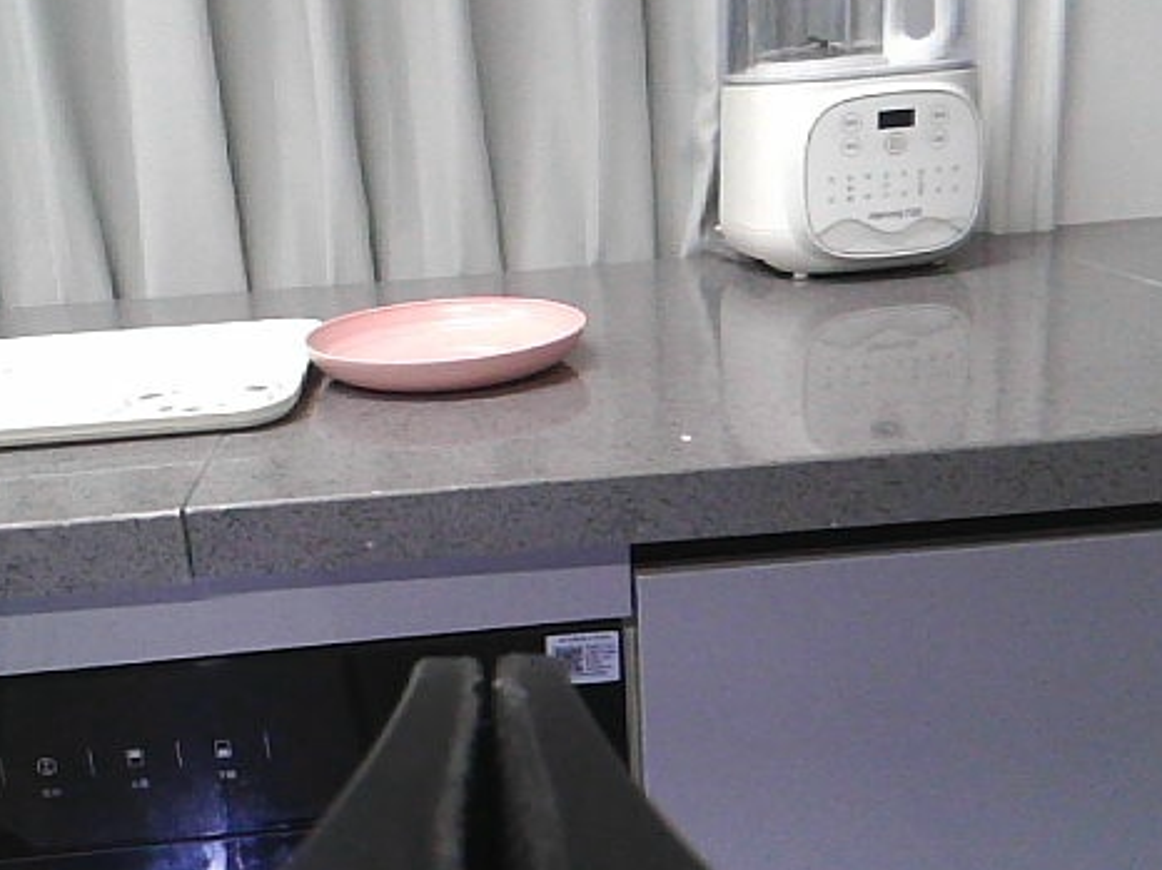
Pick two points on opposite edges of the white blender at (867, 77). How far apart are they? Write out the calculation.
Real size: about 20.6 cm
Endpoints: (726, 77), (976, 77)
Size in pixels = 976 - 726 = 250 px
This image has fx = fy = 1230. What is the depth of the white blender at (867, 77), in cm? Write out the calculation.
Distance = focal length * real size / size in pixels = 1230 * 20.6 / 250 = 101.4 cm
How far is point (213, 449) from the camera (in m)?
0.712
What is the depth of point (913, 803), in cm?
70.3
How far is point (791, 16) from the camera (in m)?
1.155
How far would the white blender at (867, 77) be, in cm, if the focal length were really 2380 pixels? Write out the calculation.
Distance = focal length * real size / size in pixels = 2380 * 20.6 / 250 = 196.1 cm
